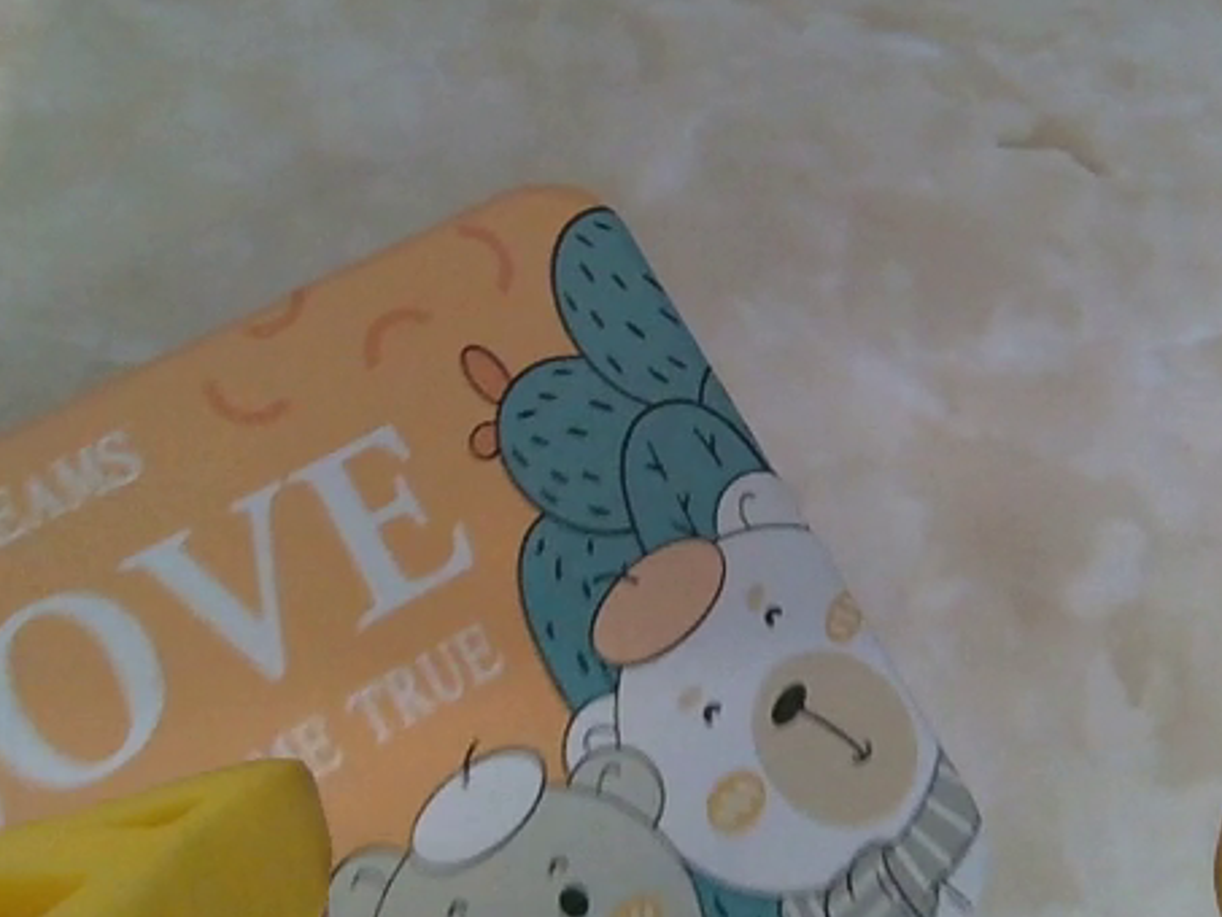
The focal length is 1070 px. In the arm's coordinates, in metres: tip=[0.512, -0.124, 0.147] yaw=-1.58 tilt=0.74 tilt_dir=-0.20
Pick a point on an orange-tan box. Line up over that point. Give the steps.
Orange-tan box: pixel (244, 562)
Spot straight below the gripper: (701, 787)
Offset right in the image ≈ -0.064 m
Offset up in the image ≈ 0.029 m
Image right, in the arm's axes = (cos(yaw), sin(yaw)) = (cos(-1.58), sin(-1.58)) = (-0.009, -1.000)
Image up, in the arm's axes = (-sin(yaw), cos(yaw)) = (1.000, -0.009)
Move = offset right * image right + offset up * image up = -0.064 * (-0.009, -1.000) + 0.029 * (1.000, -0.009) = (0.030, 0.064) m
Target = tip + move = (0.512, -0.124) + (0.030, 0.064) = (0.542, -0.060) m
Length of the move = sqrt(0.030^2 + 0.064^2) = 0.071 m
Lined up to begin with (within 0.02 m)? 0.071 >= 0.02, so no
